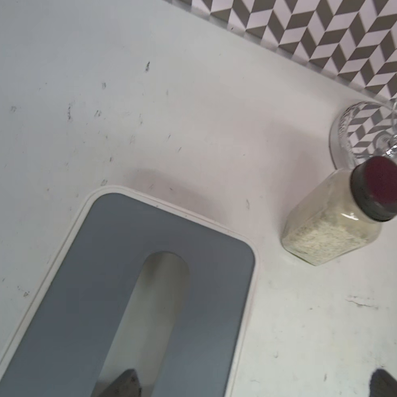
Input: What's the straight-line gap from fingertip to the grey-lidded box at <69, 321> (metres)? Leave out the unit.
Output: 0.115
